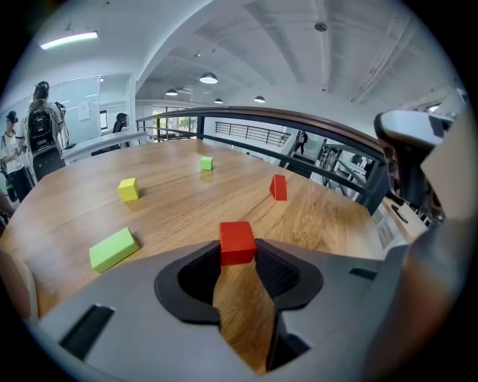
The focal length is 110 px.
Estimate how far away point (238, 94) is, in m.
4.751
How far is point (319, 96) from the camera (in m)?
3.216
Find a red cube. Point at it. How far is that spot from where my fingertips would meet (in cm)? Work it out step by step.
Where the fingertips would meet: pixel (244, 238), depth ≈ 11.0 cm
Red cube: pixel (237, 242), depth ≈ 9.4 cm
Ahead = object depth - fingertip depth = 9.4 - 11.0 = -1.6 cm
Right of the fingertips ≈ -0.8 cm
Down from the fingertips ≈ -0.3 cm
Total distance = √(ahead² + right² + down²) = √((-1.6)² + (-0.8)² + (-0.3)²) = 1.8 cm
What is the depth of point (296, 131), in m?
4.547
